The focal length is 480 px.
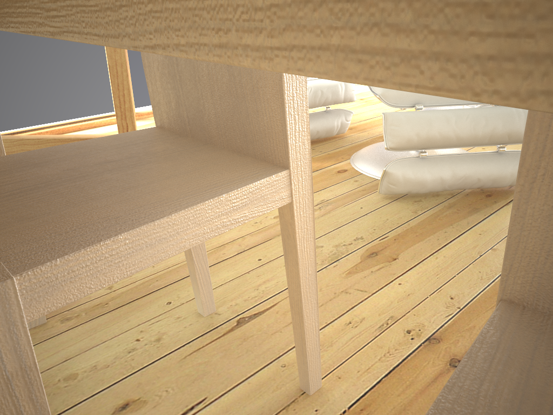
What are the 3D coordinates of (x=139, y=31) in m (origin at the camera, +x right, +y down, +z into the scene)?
(-0.07, -0.09, 0.25)

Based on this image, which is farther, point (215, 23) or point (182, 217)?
point (182, 217)

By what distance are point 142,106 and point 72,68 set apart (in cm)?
83

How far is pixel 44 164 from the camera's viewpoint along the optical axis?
69 centimetres

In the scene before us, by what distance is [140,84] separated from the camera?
2.82 meters

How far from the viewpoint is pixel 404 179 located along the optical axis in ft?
5.20

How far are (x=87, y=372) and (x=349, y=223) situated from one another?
0.85m

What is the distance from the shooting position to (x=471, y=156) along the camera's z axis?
1631mm

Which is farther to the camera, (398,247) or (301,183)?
(398,247)

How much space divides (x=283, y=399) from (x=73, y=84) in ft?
5.68

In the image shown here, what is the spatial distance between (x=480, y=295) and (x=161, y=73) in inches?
33.9

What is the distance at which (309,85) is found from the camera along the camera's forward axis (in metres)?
2.13

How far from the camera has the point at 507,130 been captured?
156cm

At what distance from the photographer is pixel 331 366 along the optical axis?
0.91 m

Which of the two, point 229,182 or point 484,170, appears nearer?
point 229,182

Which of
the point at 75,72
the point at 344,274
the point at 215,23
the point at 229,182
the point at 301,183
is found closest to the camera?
the point at 215,23

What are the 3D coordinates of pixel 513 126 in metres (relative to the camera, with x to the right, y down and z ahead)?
(0.77, -0.22, 1.56)

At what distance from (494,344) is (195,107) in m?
0.57

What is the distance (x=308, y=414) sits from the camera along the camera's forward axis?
810 mm

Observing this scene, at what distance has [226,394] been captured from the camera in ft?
2.81

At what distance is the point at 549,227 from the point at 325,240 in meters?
1.07

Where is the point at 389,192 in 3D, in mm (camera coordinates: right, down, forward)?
(384, -2, 1633)

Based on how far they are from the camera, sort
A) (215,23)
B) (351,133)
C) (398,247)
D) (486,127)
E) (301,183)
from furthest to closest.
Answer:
(351,133), (486,127), (398,247), (301,183), (215,23)
